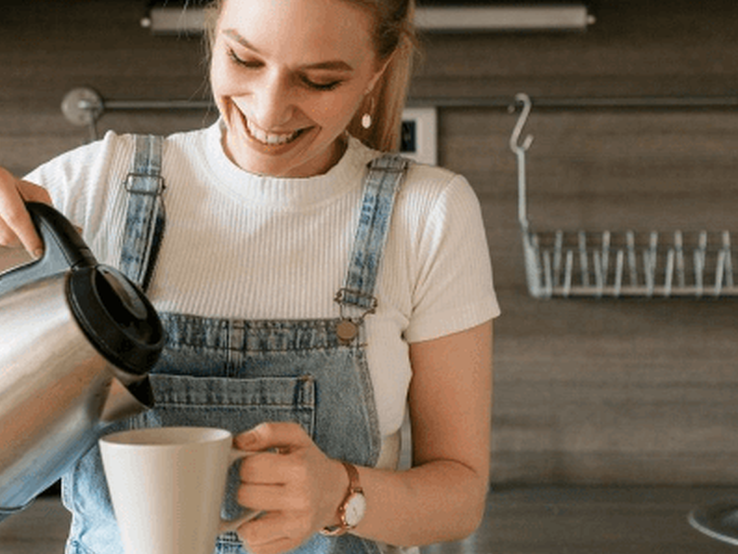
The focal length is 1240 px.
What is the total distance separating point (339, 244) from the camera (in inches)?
44.5

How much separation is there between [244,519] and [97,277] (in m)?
0.20

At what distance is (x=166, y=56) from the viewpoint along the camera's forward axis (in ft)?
5.92

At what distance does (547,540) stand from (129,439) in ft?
2.65

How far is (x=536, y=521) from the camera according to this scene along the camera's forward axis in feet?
5.26

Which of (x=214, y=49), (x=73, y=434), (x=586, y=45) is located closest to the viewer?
(x=73, y=434)

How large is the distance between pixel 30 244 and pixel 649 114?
1183mm

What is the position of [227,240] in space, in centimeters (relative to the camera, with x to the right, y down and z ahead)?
(-13, -3, 112)

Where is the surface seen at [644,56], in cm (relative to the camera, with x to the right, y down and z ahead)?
(40, -32, 184)

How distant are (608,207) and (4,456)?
1180mm

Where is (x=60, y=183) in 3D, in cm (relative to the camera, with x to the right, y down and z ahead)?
(-29, -9, 113)

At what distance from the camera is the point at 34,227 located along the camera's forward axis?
34.7 inches

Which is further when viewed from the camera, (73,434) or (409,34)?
(409,34)

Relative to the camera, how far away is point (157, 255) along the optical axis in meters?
1.11

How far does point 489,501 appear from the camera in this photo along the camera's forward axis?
1.73 meters

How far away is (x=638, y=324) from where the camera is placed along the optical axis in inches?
73.1

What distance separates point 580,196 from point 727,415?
0.39 meters

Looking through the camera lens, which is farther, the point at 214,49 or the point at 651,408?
the point at 651,408

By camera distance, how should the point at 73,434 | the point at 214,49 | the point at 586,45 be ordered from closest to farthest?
the point at 73,434 → the point at 214,49 → the point at 586,45

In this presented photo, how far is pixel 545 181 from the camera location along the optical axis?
184 cm

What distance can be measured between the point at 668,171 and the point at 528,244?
0.80 feet

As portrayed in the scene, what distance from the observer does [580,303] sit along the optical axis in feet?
6.07

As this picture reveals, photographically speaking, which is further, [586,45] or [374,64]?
[586,45]
